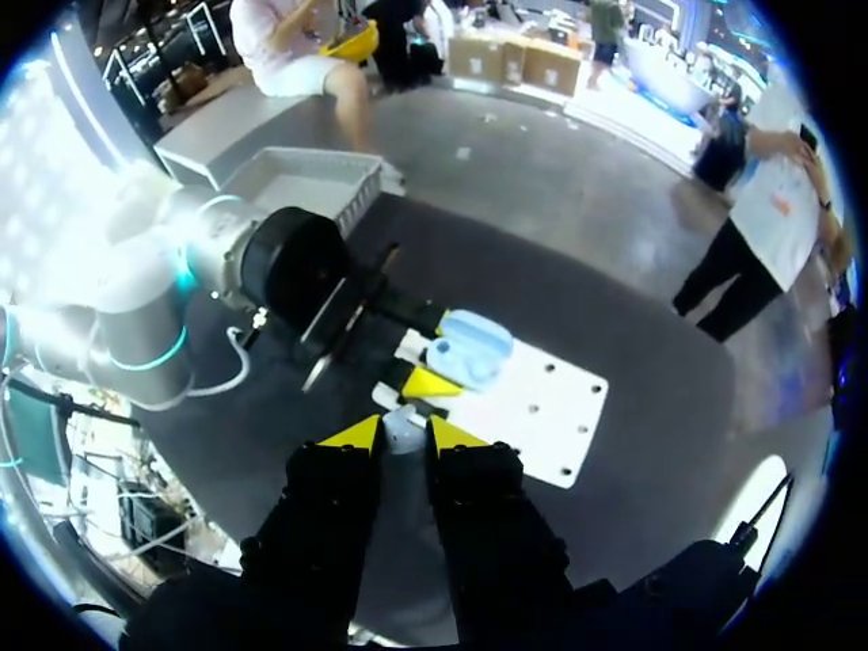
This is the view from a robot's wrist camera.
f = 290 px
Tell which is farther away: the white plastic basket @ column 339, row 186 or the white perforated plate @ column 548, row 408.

white plastic basket

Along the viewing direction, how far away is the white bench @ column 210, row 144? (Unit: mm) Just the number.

699

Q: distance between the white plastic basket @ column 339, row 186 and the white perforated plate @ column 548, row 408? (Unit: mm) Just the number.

543

